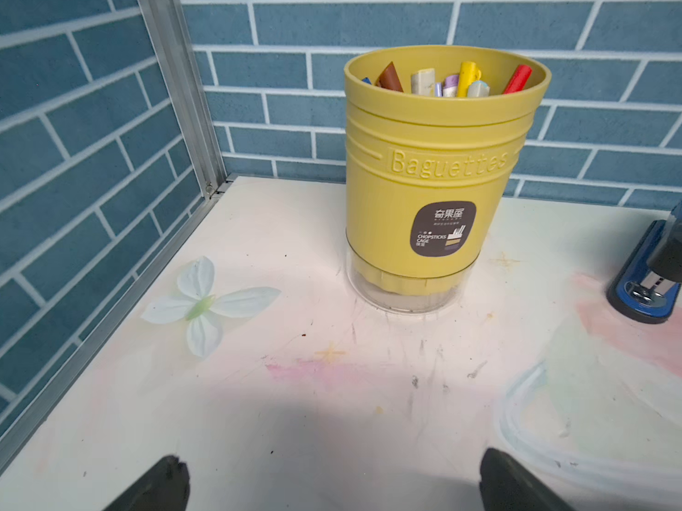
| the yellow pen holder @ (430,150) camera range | 6.5 inches. |
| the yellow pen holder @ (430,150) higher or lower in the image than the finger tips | Higher. |
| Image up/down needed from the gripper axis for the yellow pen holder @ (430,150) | Up. |
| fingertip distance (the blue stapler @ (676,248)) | 11.3 inches. |
